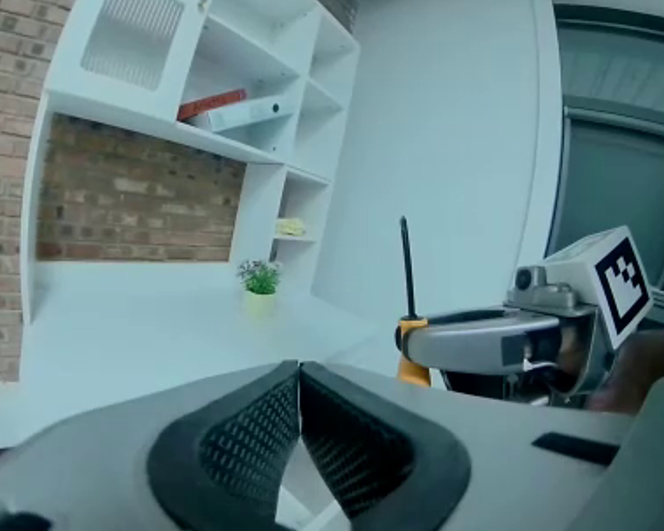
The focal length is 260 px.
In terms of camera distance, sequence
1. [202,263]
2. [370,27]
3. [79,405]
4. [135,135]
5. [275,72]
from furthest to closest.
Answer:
[370,27] > [202,263] > [275,72] > [135,135] > [79,405]

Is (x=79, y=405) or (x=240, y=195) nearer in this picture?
(x=79, y=405)

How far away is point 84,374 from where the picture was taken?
1.154 ft

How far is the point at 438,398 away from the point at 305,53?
1.065m

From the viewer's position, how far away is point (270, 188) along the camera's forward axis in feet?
2.915

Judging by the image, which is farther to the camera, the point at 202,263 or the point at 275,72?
the point at 202,263

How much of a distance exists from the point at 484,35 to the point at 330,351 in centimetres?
152.5

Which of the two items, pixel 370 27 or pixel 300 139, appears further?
pixel 370 27

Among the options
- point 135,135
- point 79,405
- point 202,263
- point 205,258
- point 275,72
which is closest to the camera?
point 79,405

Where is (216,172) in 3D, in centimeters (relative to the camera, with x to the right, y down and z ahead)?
(-46.1, -37.0, 95.4)

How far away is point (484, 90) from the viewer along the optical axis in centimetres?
96.8

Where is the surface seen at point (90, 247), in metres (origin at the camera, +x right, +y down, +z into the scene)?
(-0.778, -0.036, 0.655)

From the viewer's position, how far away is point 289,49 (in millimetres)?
798

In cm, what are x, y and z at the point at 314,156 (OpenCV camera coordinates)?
(-7.0, -47.0, 108.2)

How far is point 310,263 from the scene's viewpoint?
1155 millimetres

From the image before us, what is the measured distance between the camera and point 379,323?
1.294 meters

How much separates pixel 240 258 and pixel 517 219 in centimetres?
111.2

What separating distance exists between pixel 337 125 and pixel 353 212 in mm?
453

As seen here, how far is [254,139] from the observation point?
88.9cm

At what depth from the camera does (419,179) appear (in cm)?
116.2

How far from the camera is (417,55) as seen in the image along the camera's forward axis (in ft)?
3.626

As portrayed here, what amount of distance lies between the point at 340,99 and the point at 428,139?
0.445 metres

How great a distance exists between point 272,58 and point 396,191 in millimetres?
795
